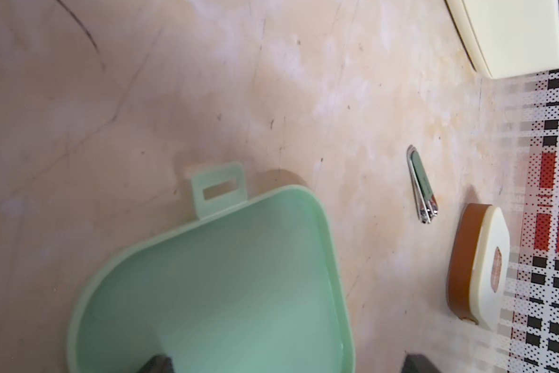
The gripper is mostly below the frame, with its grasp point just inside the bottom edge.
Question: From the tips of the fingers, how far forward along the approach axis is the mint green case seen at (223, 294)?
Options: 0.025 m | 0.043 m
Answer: 0.025 m

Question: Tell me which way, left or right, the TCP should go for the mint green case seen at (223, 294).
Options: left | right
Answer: left

